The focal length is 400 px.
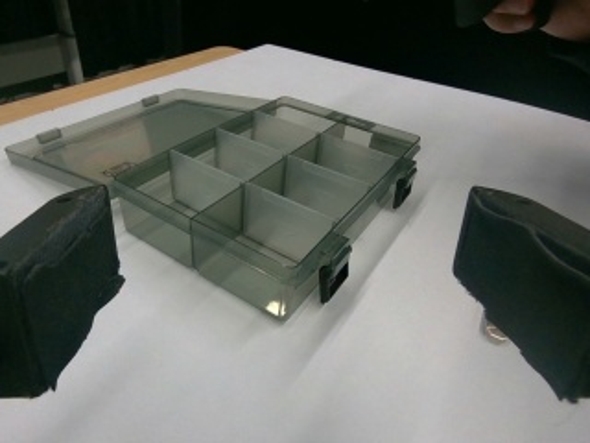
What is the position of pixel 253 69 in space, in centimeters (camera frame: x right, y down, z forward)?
(-6.0, -21.8, 56.9)

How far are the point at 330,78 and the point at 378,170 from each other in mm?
313

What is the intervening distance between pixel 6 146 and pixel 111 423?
0.250 m

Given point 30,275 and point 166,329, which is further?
point 166,329

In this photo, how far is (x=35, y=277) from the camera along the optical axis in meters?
0.063

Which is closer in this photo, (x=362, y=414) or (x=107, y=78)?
(x=362, y=414)

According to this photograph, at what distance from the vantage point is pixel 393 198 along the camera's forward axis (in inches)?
12.39

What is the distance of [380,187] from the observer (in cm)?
26.6

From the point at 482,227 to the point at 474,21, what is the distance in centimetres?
16.1

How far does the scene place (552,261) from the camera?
0.076 meters

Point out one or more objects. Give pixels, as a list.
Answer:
- box (273, 183)

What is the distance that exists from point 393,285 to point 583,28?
8.82 inches

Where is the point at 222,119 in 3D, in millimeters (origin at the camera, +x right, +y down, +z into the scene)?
(-78, -108, 419)

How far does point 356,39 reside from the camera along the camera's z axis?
3.473 ft

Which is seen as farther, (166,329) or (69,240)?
(166,329)

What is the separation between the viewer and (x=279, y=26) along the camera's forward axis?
1235 millimetres

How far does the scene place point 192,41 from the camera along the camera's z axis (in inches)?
62.81

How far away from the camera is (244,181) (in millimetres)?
244
